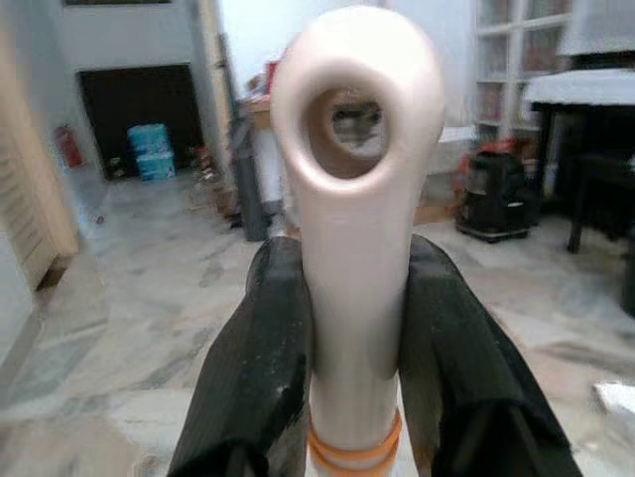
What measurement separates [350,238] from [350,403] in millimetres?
40

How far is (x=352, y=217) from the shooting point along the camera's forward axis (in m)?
0.067

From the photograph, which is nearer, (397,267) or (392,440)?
(397,267)

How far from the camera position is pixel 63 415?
1043 millimetres

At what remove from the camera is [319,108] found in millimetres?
67

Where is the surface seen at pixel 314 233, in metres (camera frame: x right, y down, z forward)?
(-0.001, -0.001, 0.072)

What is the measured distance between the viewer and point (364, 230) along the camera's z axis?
68 mm

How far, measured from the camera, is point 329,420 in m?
0.092

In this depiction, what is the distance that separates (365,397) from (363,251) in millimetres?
37

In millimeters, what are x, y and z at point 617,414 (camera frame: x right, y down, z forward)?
(694, 412, 949)

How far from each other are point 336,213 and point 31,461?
120.8cm

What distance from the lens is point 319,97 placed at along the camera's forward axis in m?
0.064

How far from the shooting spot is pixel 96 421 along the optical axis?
1021mm

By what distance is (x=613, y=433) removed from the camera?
0.915 meters

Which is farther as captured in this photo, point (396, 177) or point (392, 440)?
point (392, 440)

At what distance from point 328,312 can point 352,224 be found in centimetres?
1.8

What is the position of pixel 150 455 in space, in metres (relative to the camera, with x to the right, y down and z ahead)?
(-0.394, 0.499, 0.930)

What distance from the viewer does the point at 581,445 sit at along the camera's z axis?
0.894 m
